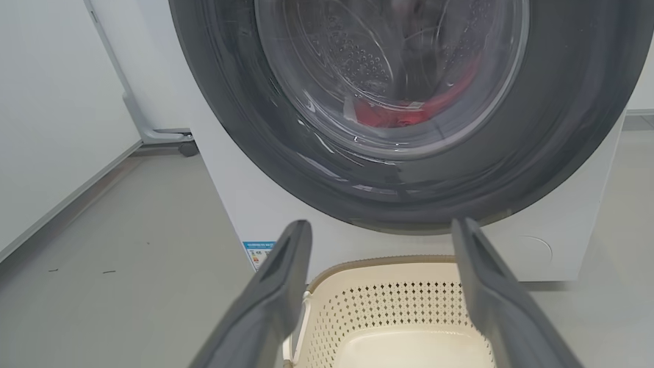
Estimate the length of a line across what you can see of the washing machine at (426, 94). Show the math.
Physical size ≈ 51.2 cm
Edge pixels: (179, 94), (630, 94)
Apparent size = 630 - 179 = 451 px
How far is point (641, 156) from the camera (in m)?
0.968
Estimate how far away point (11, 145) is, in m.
0.830
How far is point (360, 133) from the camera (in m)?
0.488
